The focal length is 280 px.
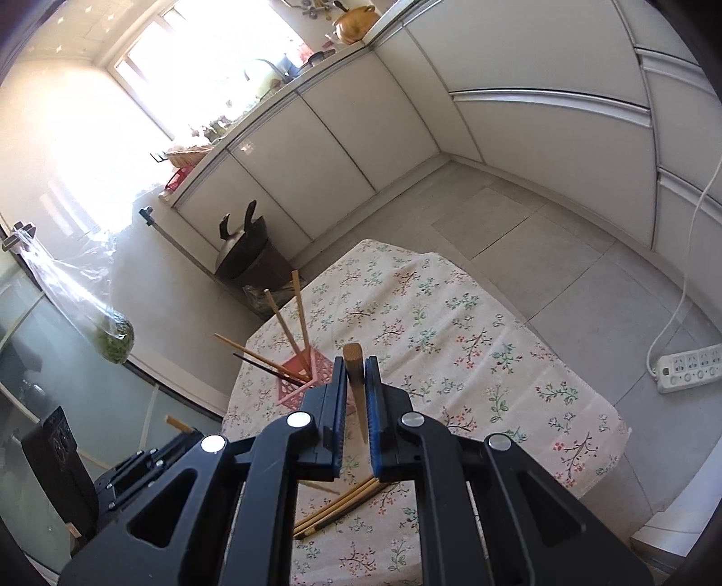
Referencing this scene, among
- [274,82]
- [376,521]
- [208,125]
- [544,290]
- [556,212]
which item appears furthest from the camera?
[208,125]

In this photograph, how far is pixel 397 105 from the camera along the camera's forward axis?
104.7 centimetres

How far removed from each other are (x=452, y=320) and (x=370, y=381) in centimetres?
30.9

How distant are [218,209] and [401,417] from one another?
53.60 inches

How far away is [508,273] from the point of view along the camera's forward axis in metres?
0.681

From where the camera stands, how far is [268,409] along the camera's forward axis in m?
0.510

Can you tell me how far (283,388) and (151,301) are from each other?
68.2 cm

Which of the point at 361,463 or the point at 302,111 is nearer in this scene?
the point at 361,463

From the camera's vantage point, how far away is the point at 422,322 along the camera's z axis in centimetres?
42.5

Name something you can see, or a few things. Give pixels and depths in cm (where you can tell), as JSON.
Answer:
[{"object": "wok", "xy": [244, 252], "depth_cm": 102.6}, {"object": "pink holder", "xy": [303, 374], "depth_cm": 40.1}, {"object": "power strip", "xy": [691, 365]}]

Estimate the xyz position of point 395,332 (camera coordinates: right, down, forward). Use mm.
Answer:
(63, 55, 445)

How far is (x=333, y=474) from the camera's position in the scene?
66 millimetres

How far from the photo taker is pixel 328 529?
0.277m

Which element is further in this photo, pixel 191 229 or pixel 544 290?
pixel 191 229

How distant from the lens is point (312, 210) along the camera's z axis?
50.70 inches

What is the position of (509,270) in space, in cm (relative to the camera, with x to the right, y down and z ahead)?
(42.4, -7.7, 68.5)

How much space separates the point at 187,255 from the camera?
2.787 feet

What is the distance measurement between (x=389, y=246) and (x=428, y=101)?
2.542ft
